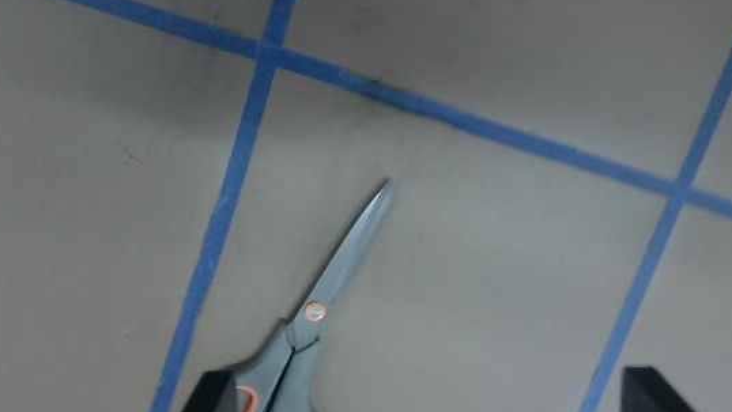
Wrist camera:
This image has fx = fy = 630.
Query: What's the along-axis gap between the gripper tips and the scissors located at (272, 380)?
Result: about 7.0in
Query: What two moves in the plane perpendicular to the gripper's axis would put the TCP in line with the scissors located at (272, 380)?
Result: left 2.7in, down 3.3in
